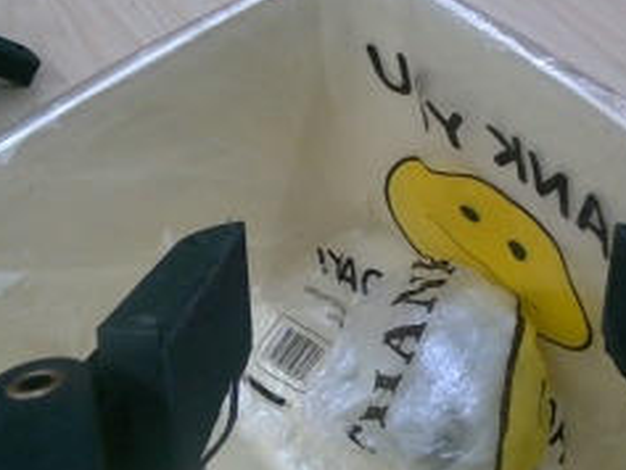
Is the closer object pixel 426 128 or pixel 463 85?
pixel 463 85

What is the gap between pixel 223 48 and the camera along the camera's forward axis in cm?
15.4

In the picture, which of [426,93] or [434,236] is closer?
[426,93]

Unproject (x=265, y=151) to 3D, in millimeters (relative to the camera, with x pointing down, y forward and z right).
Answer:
(-28, 195, -15)

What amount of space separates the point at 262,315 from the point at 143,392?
0.613 feet

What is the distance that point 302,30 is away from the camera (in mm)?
167

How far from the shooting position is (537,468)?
0.209m

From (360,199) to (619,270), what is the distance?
0.512 feet

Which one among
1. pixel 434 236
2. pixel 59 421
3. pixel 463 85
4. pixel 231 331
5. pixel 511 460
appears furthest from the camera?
pixel 434 236

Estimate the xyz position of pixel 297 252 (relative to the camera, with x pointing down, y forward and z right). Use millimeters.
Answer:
(7, 255, -6)

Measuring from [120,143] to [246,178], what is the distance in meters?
0.053

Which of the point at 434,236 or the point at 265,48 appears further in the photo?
the point at 434,236

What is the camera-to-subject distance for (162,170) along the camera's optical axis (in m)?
0.169

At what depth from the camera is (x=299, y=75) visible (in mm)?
179

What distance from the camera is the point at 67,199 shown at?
0.503ft

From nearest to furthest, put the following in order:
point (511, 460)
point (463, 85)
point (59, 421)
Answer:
point (59, 421) → point (463, 85) → point (511, 460)

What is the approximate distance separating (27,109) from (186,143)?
210 millimetres

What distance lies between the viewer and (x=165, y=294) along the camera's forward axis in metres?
0.078

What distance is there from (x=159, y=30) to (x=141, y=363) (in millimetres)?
326

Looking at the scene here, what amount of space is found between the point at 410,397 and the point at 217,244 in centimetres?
11.2

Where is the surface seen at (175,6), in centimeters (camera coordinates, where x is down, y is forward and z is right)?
(-14.2, 36.3, -8.4)

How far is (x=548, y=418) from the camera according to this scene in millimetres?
200

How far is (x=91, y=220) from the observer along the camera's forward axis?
6.42 inches
